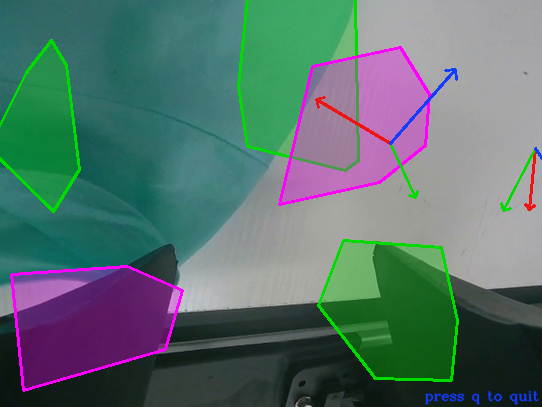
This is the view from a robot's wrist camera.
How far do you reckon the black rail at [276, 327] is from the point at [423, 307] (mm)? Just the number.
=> 168
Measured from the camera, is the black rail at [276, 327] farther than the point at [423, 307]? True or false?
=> True
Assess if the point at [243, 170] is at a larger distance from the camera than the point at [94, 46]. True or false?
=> True
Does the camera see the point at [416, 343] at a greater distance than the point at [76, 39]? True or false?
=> False
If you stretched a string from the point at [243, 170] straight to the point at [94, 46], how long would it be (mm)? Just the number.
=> 90
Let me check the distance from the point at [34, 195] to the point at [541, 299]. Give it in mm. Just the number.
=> 482
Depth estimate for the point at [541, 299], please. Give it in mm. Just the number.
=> 378
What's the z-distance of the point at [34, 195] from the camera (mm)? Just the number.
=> 154
